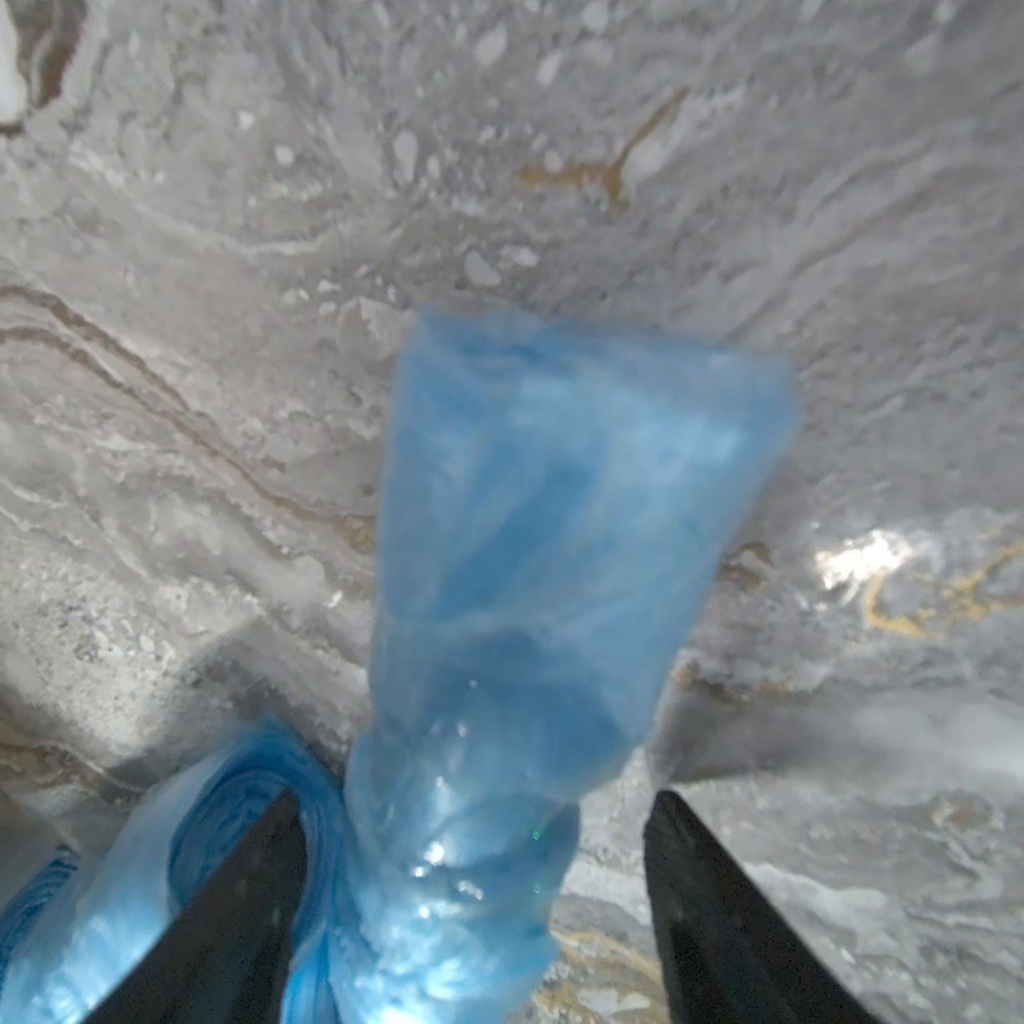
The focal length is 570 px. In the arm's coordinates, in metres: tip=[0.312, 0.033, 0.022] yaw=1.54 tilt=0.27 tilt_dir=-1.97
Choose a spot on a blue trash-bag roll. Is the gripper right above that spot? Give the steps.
Blue trash-bag roll: pixel (64, 979)
Going straight down, the gripper lands at: (484, 829)
Error right in the picture ~ -0.079 m
Error up in the picture ~ -0.040 m
Picture right, in the arm's axes = (cos(yaw), sin(yaw)) = (cos(1.54), sin(1.54)) = (0.031, 1.000)
Picture up, in the arm's axes = (-sin(yaw), cos(yaw)) = (-1.000, 0.031)
Move = error right * picture right + error up * picture up = -0.079 * (0.031, 1.000) + (-0.040) * (-1.000, 0.031) = (0.038, -0.080) m
Goal = tip + move = (0.312, 0.033) + (0.038, -0.080) = (0.350, -0.047) m
Length of the move = sqrt(0.038**2 + (-0.080)**2) = 0.089 m
Lined up (within 0.02 m)? 0.089 >= 0.02, so no
